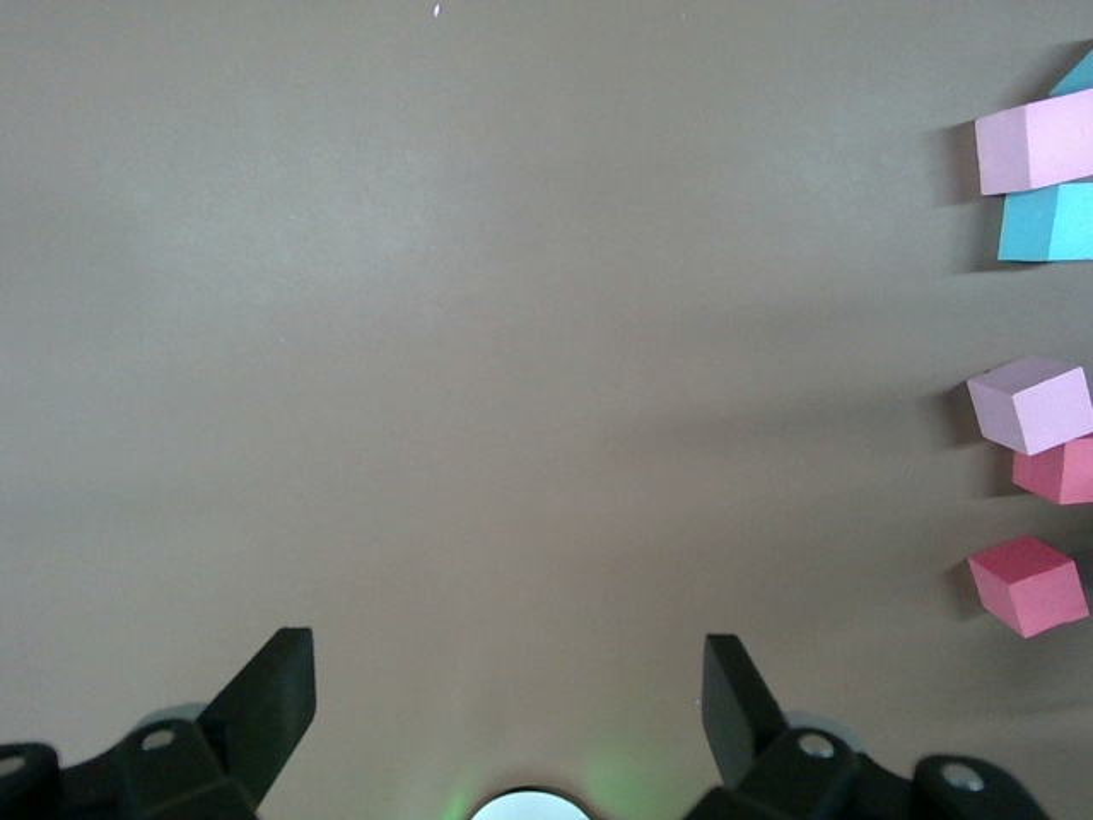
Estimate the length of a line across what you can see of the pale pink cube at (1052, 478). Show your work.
Actual size: about 4.7 cm
Endpoints: (1052, 448), (1052, 501)
Size in the image = 501 - 448 = 53 px
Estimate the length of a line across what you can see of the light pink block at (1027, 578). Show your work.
Actual size: about 8.3 cm
Endpoints: (1014, 540), (1044, 629)
Size in the image = sqrt((1044 - 1014)^2 + (629 - 540)^2) = 94 px
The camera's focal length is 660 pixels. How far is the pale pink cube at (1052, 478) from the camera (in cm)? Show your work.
Depth = focal length * actual size / size in the image = 660 * 4.7 / 53 = 58.5 cm
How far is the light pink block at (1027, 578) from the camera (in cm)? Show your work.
Depth = focal length * actual size / size in the image = 660 * 8.3 / 94 = 58.3 cm
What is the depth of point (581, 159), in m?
0.561
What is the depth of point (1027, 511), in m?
0.636
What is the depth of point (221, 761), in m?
0.114
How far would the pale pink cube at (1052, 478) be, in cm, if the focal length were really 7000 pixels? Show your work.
Depth = focal length * actual size / size in the image = 7000 * 4.7 / 53 = 620.8 cm
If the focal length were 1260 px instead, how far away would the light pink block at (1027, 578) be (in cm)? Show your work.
Depth = focal length * actual size / size in the image = 1260 * 8.3 / 94 = 111.3 cm
